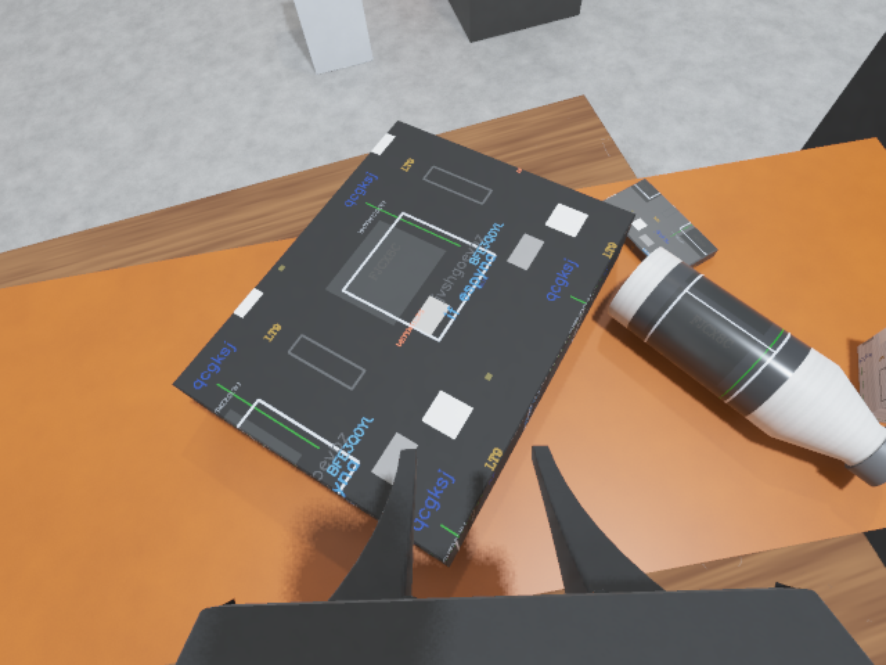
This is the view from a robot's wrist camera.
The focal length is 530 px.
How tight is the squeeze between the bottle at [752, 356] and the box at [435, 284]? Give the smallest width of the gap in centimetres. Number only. 1.1
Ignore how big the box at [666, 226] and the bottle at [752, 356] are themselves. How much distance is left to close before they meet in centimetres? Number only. 0.6
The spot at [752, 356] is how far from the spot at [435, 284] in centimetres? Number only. 17.5
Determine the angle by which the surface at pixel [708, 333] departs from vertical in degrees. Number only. 56
